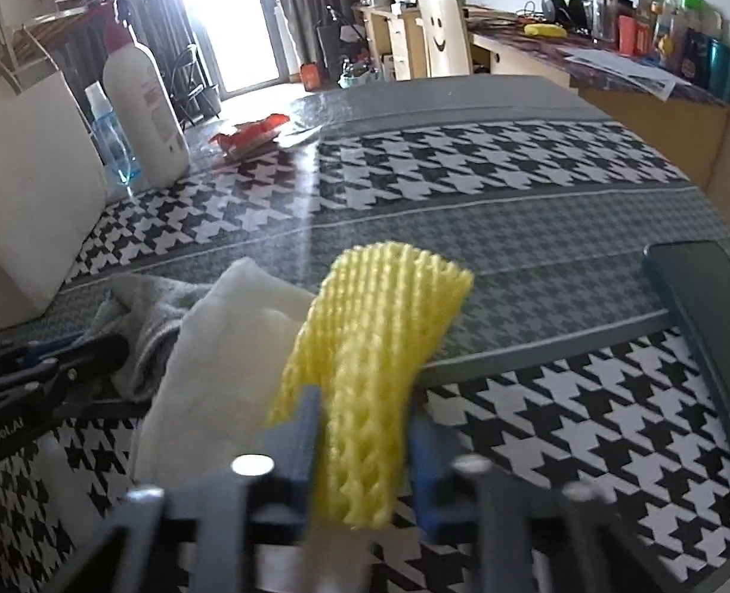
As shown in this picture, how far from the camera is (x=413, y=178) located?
24.1 cm

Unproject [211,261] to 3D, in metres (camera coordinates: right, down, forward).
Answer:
(-0.095, -0.022, 0.212)

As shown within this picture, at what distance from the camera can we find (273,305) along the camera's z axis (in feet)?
0.52

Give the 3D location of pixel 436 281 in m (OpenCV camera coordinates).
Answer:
(0.026, -0.005, 0.132)

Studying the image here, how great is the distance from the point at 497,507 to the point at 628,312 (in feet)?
0.45

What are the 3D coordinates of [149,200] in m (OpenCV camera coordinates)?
(-0.203, -0.091, 0.294)

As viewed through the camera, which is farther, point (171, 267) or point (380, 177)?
point (380, 177)

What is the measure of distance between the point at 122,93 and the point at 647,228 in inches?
16.29

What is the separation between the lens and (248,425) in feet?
0.40

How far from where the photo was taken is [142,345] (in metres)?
0.15

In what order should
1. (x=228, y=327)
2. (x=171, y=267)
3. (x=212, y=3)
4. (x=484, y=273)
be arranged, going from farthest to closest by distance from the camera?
1. (x=212, y=3)
2. (x=171, y=267)
3. (x=484, y=273)
4. (x=228, y=327)

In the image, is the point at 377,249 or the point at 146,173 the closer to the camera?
the point at 377,249

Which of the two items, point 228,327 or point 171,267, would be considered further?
point 171,267

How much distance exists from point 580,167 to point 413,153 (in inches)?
5.19

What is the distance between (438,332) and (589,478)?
0.264ft

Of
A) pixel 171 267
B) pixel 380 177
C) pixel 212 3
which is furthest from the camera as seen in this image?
pixel 212 3

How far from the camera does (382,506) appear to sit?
0.09 metres

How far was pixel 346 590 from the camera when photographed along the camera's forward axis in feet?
0.29

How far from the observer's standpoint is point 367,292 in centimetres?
13.1

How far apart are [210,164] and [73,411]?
0.843 feet

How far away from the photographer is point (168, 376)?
12.8 cm

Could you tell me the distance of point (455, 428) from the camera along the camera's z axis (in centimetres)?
12.6

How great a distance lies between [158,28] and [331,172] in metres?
3.73
